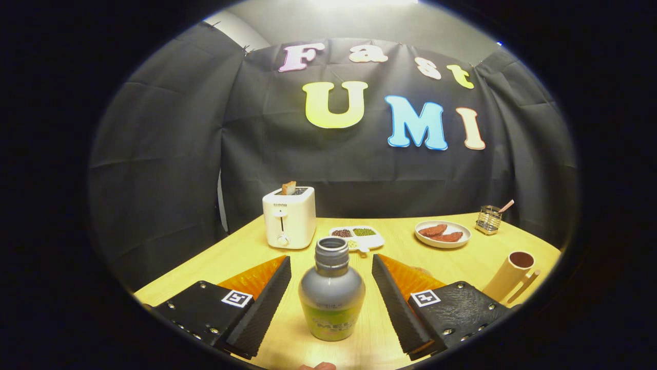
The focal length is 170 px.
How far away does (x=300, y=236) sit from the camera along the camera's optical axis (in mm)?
428

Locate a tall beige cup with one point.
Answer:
(509, 276)

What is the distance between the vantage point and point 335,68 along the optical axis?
667mm

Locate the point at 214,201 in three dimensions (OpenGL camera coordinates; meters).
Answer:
(-0.641, -0.058, -0.741)

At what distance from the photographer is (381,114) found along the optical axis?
2.251 ft

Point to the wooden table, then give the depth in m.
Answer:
(451, 262), 0.317 m

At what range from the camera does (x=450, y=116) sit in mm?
666

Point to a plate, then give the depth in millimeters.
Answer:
(443,234), 469 millimeters

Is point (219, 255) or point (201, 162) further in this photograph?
point (201, 162)

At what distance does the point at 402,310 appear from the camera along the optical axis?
0.065m

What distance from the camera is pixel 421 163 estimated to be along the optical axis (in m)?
0.705

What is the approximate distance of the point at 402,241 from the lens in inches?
18.74

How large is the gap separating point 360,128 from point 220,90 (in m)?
0.845

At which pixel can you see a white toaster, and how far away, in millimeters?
(289, 217), 408 millimeters

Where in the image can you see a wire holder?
(488, 220)

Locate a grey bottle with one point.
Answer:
(331, 296)

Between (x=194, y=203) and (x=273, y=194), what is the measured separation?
0.541 meters

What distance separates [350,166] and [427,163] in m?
0.372

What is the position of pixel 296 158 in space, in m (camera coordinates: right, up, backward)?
(-0.168, 0.175, -0.734)

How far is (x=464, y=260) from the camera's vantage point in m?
0.306

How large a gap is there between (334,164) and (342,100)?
0.362m

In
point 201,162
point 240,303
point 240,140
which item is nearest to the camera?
point 240,303
